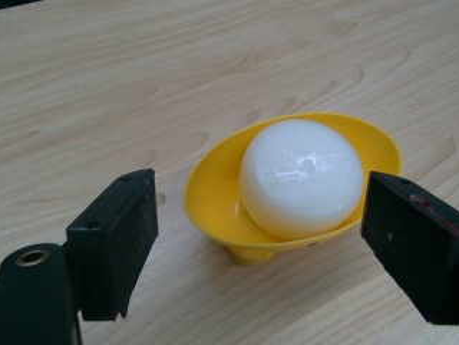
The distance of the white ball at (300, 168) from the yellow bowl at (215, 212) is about 2.1 in.
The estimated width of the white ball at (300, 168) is 2.5 in.
